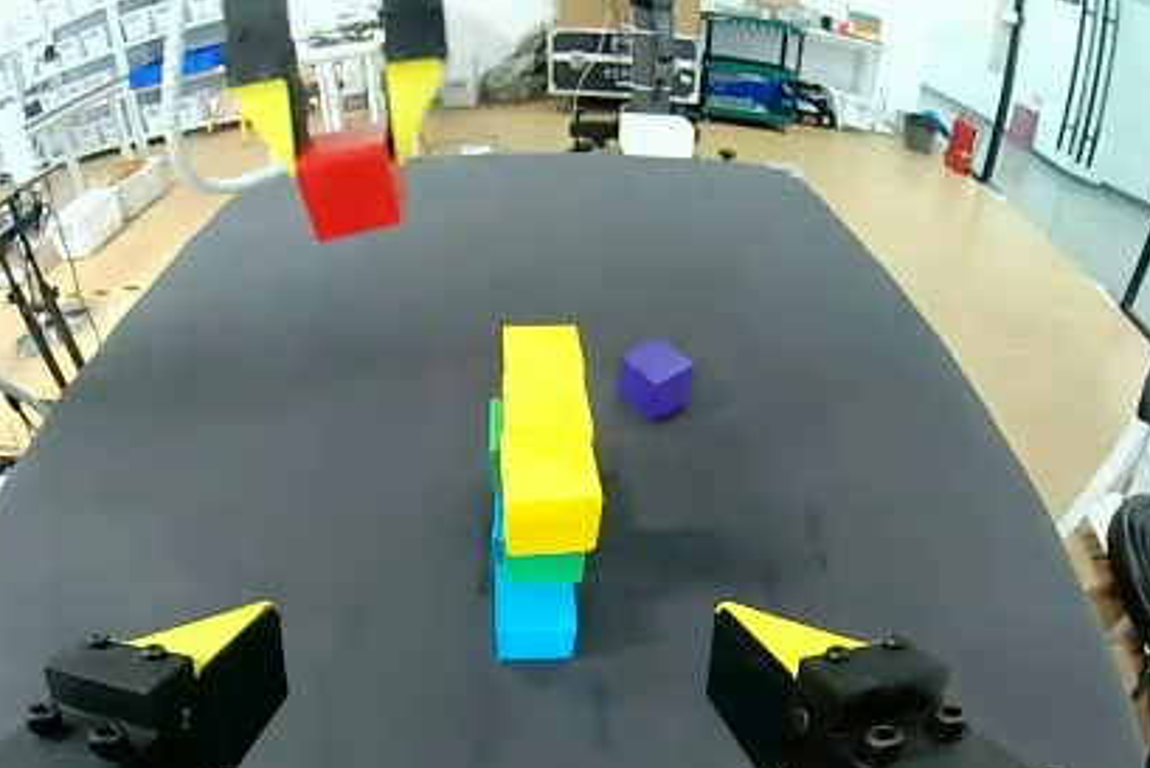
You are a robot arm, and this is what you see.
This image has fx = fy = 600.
(1) A helper must lay a rope straight from the camera to one object. Which requires the longest rope, the red cube at (347, 173) or the purple cube at (653, 369)? Answer in JSON.
Solution: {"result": "the purple cube"}
(2) First claim: the purple cube at (653, 369) is not nearer the camera than the red cube at (347, 173). Second claim: the red cube at (347, 173) is not nearer the camera than the purple cube at (653, 369). Which is accurate, the second claim or the first claim? Answer in JSON.
Solution: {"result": "the first claim"}
(3) Assuming the lens faces north, is the red cube at (347, 173) east or west of the yellow cube at (552, 502)? Answer in JSON.
Solution: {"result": "west"}
(4) Making a two-panel strip of the purple cube at (653, 369) and the red cube at (347, 173) arranged as they are in the photo, which panel goes on the left, the red cube at (347, 173) or the purple cube at (653, 369)? Answer in JSON.
Solution: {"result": "the red cube"}
